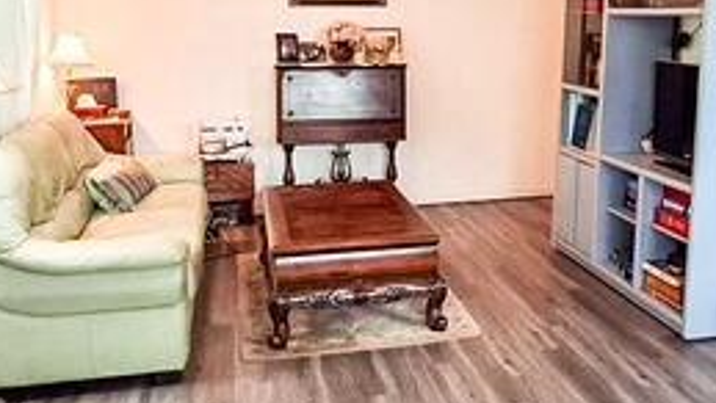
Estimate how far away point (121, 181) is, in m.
4.273
